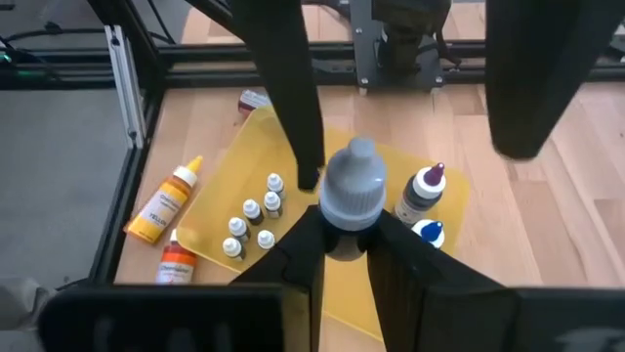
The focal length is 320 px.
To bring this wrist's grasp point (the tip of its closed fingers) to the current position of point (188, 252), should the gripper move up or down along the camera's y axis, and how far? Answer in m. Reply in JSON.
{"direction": "down", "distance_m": 0.065}

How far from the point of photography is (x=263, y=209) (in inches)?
14.88

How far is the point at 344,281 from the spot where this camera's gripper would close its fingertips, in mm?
254

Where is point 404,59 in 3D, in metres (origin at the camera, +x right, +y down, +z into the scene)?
(0.130, -0.160, 0.439)

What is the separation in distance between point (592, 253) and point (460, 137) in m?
0.196

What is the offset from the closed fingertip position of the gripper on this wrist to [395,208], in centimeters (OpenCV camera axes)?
(8.6, 2.1, 25.4)

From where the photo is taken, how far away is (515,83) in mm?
78

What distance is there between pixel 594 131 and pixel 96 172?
5.398ft

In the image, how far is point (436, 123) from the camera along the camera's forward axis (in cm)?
44.3

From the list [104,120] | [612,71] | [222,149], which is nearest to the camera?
[222,149]

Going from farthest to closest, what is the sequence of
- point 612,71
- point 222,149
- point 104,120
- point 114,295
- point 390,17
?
point 104,120 → point 612,71 → point 222,149 → point 390,17 → point 114,295

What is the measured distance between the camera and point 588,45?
0.206 feet

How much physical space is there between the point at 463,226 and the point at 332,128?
199 millimetres

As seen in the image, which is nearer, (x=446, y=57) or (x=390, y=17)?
(x=390, y=17)

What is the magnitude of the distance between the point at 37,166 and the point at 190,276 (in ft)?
5.068

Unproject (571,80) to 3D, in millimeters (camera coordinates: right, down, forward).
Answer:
(56, -20, 67)

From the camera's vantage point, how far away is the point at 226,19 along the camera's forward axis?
14.96 inches

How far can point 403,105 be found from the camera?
46.0 centimetres

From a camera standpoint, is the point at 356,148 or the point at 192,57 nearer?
the point at 356,148

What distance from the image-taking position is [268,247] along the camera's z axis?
1.084ft

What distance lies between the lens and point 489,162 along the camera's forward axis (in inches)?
16.24

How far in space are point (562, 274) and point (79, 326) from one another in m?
0.442

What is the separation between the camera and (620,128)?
17.10 inches

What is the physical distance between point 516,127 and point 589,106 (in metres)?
0.520

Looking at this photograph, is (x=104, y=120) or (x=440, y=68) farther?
(x=104, y=120)

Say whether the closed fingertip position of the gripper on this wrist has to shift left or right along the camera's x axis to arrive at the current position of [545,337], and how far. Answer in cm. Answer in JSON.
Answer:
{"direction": "right", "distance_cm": 1.6}

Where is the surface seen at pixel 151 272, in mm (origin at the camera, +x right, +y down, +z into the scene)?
(-179, 110, 352)
